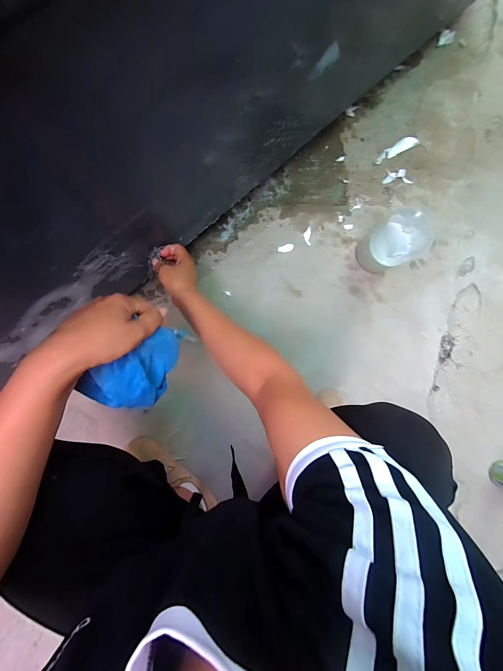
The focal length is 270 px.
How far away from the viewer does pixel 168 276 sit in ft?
1.518

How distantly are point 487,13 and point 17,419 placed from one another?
1384 millimetres

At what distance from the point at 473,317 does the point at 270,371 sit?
667mm

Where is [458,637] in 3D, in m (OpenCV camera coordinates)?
(0.089, 0.129, 0.116)

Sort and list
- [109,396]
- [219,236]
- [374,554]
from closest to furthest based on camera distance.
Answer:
1. [374,554]
2. [109,396]
3. [219,236]

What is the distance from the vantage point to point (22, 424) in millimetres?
235

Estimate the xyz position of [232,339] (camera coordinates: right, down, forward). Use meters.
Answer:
(-0.027, 0.006, 0.394)

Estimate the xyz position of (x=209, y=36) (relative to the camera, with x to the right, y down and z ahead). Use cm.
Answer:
(-8.6, -60.5, 55.1)

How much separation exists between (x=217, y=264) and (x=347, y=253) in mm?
337

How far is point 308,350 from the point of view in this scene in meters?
0.686

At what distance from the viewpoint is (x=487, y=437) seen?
2.241 ft

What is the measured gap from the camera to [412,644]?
114 mm

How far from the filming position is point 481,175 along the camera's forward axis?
745 millimetres

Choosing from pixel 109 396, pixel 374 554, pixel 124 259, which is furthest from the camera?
pixel 124 259

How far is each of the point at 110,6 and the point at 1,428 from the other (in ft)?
2.194

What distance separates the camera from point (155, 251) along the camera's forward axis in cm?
50.0

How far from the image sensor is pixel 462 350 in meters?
0.712

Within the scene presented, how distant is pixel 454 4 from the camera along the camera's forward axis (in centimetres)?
63.1

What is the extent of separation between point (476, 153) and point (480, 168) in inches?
1.64

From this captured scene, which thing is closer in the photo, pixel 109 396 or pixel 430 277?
pixel 109 396

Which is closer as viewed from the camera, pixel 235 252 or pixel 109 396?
pixel 109 396

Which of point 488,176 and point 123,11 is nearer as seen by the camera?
point 123,11

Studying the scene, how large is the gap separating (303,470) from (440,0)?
1034 millimetres
